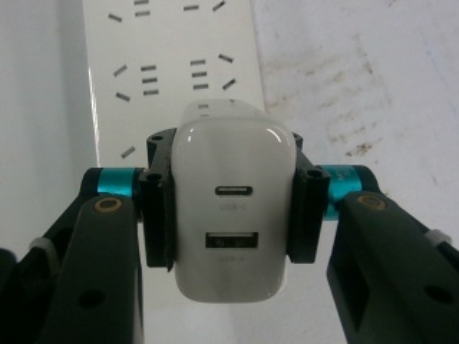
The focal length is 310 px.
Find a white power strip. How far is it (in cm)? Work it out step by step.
Pixel: (175, 68)
Edge pixels: (91, 85), (258, 70)
Size in pixels = √((258 - 91)² + (85 - 70)²) = 168 px
Physical size ≈ 8.5 cm
Depth = focal length × physical size / size in pixels = 310 × 8.5 / 168 = 15.7 cm
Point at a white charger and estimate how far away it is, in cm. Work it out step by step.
Pixel: (233, 208)
Edge pixels: (175, 199), (290, 203)
Size in pixels = √((290 - 175)² + (203 - 199)²) = 115 px
Physical size ≈ 3.2 cm
Depth = focal length × physical size / size in pixels = 310 × 3.2 / 115 = 8.6 cm
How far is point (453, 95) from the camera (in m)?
0.186
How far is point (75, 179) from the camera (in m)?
0.183
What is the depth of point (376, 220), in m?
0.068
